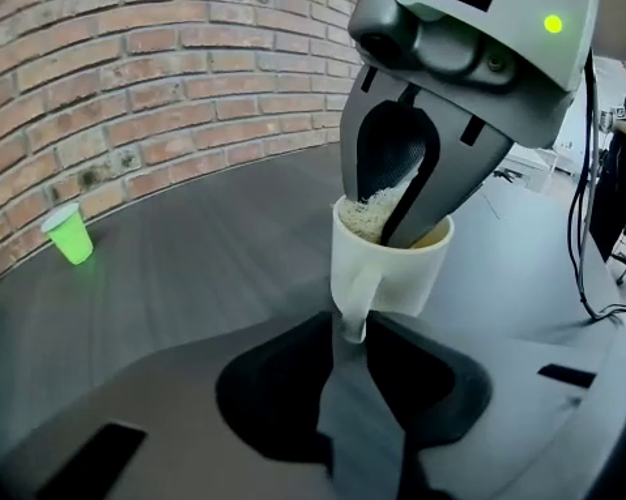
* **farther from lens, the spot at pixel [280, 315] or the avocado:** not in view
